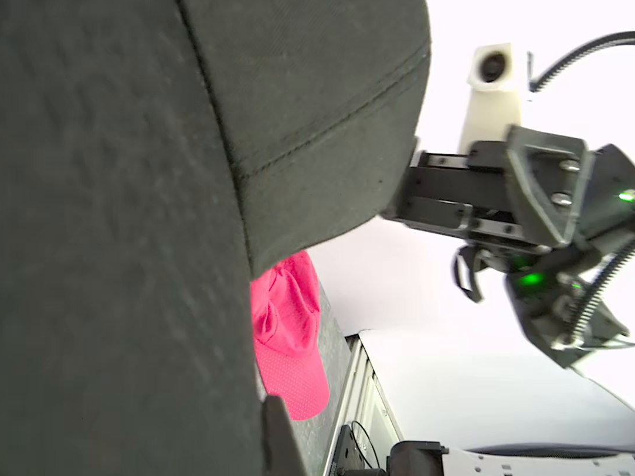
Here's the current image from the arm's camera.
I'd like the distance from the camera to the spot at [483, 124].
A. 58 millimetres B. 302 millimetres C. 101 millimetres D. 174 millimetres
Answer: B.
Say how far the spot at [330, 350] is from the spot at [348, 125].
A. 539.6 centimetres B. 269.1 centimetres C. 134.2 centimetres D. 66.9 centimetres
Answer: D.
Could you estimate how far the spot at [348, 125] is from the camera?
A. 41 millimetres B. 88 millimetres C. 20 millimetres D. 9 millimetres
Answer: B.
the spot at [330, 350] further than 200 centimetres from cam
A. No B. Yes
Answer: A.
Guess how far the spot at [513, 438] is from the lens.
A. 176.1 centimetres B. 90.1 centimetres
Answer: B.
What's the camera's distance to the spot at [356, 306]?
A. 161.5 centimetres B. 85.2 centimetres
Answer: B.
